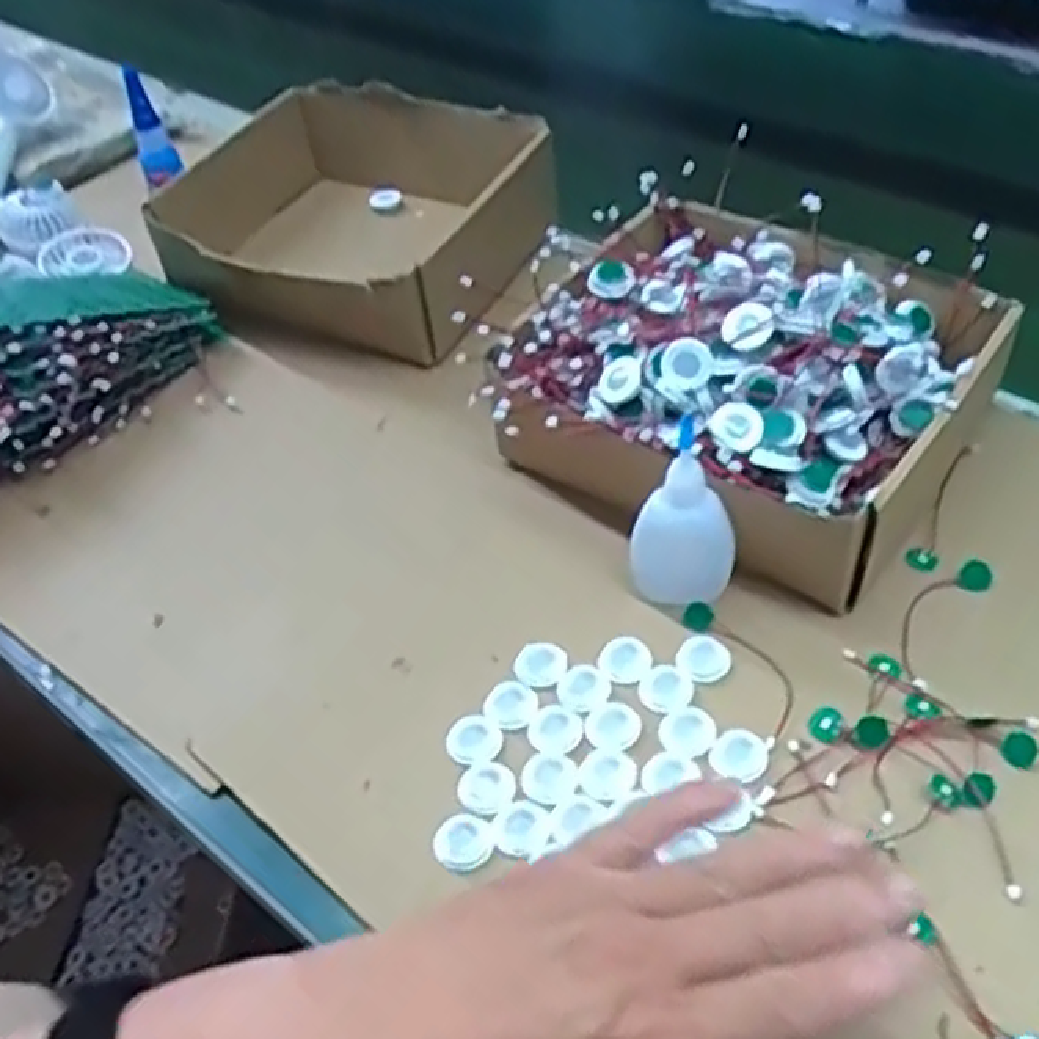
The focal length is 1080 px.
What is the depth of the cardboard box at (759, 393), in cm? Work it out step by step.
Edges: (533, 310), (939, 496)
Actual size ≈ 22.6 cm
Apparent size = √((939 − 533)² + (496 − 310)²) = 447 px
Depth = focal length × actual size / apparent size = 1080 × 22.6 / 447 = 54.6 cm
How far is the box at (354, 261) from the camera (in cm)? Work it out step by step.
Edges: (143, 218), (556, 218)
Actual size ≈ 27.0 cm
Apparent size = 556 − 143 = 413 px
Depth = focal length × actual size / apparent size = 1080 × 27.0 / 413 = 70.6 cm
